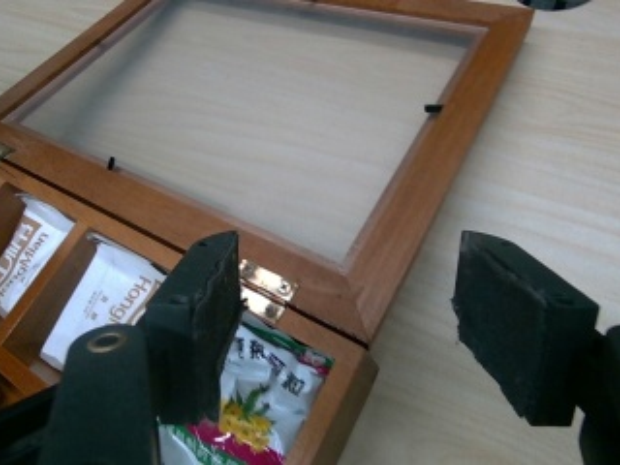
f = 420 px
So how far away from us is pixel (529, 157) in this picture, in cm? 19.8 cm
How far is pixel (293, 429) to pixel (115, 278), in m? 0.096 m
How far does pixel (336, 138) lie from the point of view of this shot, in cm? 22.9 cm
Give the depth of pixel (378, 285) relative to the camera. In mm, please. 141 mm
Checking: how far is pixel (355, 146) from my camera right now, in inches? 8.8 in
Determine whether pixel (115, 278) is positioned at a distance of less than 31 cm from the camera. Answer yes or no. yes
